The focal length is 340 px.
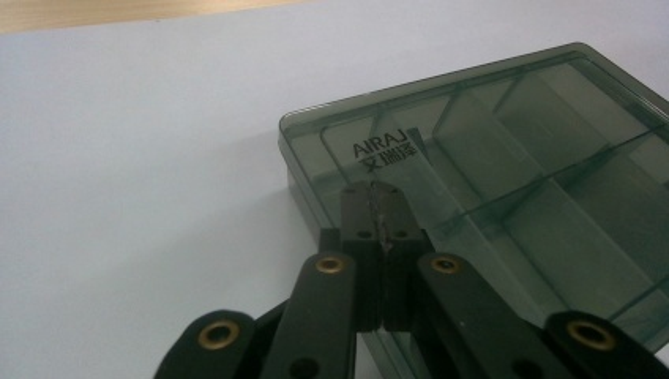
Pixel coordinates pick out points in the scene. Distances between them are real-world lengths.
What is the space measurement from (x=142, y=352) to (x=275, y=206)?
0.081 metres

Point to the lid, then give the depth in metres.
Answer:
(512, 158), 0.164 metres

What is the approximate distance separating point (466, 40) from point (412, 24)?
46mm

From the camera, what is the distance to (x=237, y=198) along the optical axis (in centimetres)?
17.2

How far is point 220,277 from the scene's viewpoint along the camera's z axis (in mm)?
149

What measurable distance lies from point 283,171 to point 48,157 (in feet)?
0.382

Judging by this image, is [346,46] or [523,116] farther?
[346,46]

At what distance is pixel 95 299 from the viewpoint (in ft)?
0.451

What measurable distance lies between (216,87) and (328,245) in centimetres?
16.5

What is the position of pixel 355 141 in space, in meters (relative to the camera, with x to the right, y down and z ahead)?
(0.009, -0.020, 0.143)

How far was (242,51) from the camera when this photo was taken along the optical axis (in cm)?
23.4

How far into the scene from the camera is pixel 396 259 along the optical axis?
7.7 centimetres

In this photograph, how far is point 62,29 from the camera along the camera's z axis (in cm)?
22.1

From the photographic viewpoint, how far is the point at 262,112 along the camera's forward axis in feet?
0.675

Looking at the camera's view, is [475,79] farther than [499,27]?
No

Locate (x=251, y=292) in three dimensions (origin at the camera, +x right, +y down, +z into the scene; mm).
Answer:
(-36, 44, 148)

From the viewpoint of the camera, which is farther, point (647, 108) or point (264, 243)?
point (647, 108)

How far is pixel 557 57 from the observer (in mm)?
203
